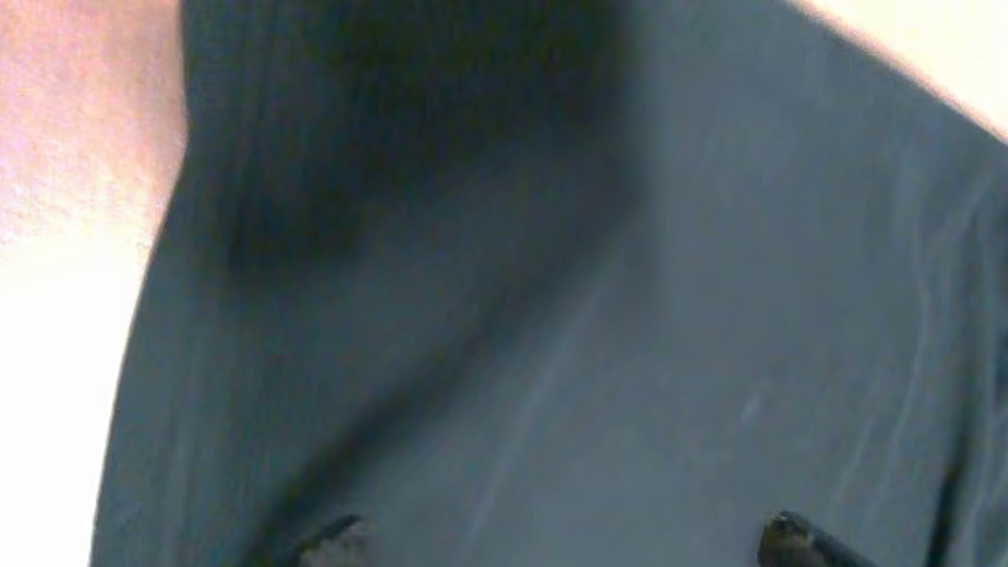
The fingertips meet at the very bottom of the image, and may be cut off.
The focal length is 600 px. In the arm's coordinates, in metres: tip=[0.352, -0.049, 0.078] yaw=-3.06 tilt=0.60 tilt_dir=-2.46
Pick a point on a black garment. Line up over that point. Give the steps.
Black garment: pixel (613, 287)
Spot straight below the gripper: (409, 412)
Offset right in the picture: about 0.069 m
Offset up in the picture: about 0.035 m
Picture right, in the arm's axes = (cos(yaw), sin(yaw)) = (cos(-3.06), sin(-3.06)) = (-0.997, -0.082)
Picture up, in the arm's axes = (-sin(yaw), cos(yaw)) = (0.082, -0.997)
Move = offset right * picture right + offset up * picture up = 0.069 * (-0.997, -0.082) + 0.035 * (0.082, -0.997) = (-0.066, -0.041) m
Goal = tip + move = (0.352, -0.049) + (-0.066, -0.041) = (0.286, -0.090) m
Length of the move = sqrt((-0.066)^2 + (-0.041)^2) = 0.078 m
Lined up to begin with (within 0.02 m)? 0.078 >= 0.02, so no
